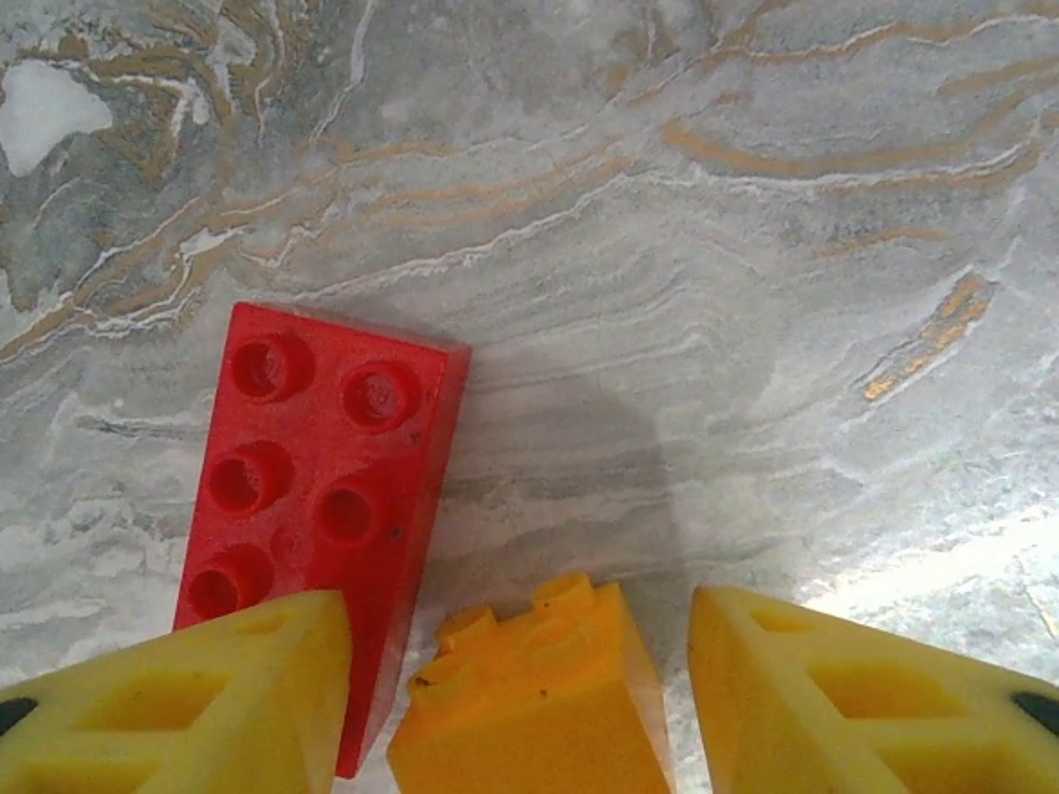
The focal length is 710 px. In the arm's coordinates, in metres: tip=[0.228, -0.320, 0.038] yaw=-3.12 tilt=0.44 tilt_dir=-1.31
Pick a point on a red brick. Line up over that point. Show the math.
Red brick: pixel (325, 488)
Where the gripper would land: (518, 617)
Error right in the picture ≈ -0.026 m
Error up in the picture ≈ 0.019 m
Picture right, in the arm's axes = (cos(yaw), sin(yaw)) = (cos(-3.12), sin(-3.12)) = (-1.000, -0.022)
Picture up, in the arm's axes = (-sin(yaw), cos(yaw)) = (0.022, -1.000)
Move = error right × picture right + error up × picture up = -0.026 × (-1.000, -0.022) + 0.019 × (0.022, -1.000) = (0.026, -0.018) m
Goal = tip + move = (0.228, -0.320) + (0.026, -0.018) = (0.254, -0.338) m
Length of the move = √(0.026² + (-0.018)²) = 0.032 m
Lined up before the move (within 0.02 m)? 0.032 ≥ 0.02, so no
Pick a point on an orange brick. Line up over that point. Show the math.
Orange brick: pixel (533, 695)
Where the gripper would land: (518, 617)
Error right in the picture ≈ 0.003 m
Error up in the picture ≈ -0.004 m
Picture right, in the arm's axes = (cos(yaw), sin(yaw)) = (cos(-3.12), sin(-3.12)) = (-1.000, -0.022)
Picture up, in the arm's axes = (-sin(yaw), cos(yaw)) = (0.022, -1.000)
Move = error right × picture right + error up × picture up = 0.003 × (-1.000, -0.022) + (-0.004) × (0.022, -1.000) = (-0.003, 0.004) m
Goal = tip + move = (0.228, -0.320) + (-0.003, 0.004) = (0.225, -0.316) m
Length of the move = √((-0.003)² + 0.004²) = 0.005 m
Lined up before the move (within 0.02 m)? 0.005 < 0.02, so yes
